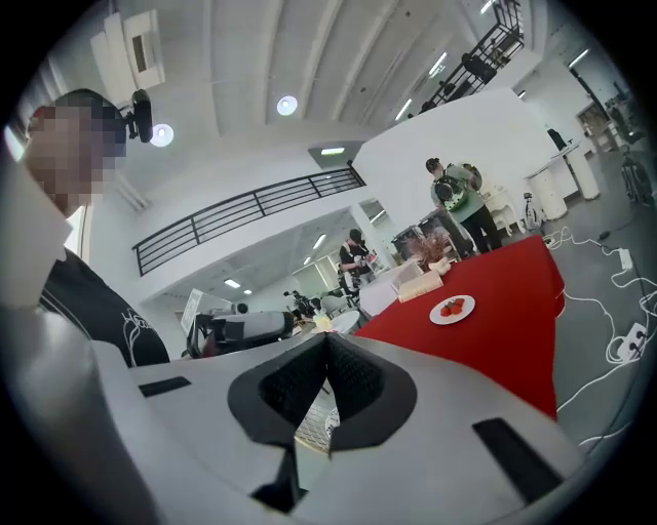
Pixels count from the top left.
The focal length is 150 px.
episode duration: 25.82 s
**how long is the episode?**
25.82 s

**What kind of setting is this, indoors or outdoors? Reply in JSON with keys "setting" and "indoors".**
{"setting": "large open room with an upper level", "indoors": true}

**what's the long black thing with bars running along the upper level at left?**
It's a metal railing.

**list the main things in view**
gripper, table, plate with red items, people, cables, railings, ceiling lights

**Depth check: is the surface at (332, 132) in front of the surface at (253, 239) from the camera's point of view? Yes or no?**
No

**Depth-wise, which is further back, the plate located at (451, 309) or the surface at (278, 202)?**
The surface at (278, 202)

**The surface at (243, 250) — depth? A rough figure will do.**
3.0 m

